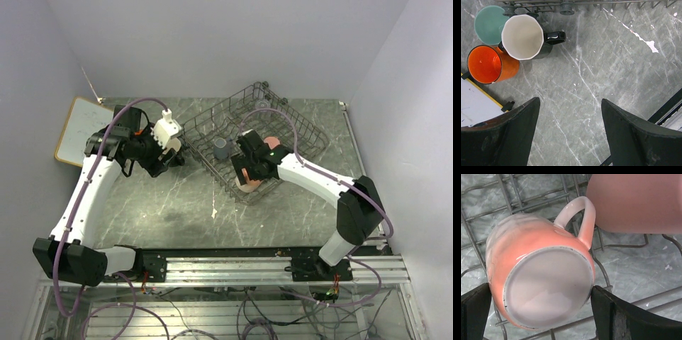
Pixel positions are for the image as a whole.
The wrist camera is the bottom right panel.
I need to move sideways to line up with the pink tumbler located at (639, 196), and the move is 7.0 cm to the right.
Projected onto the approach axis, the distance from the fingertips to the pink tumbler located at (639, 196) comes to 3.9 cm.
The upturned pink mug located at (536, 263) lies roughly 4.5 cm from the fingertips.
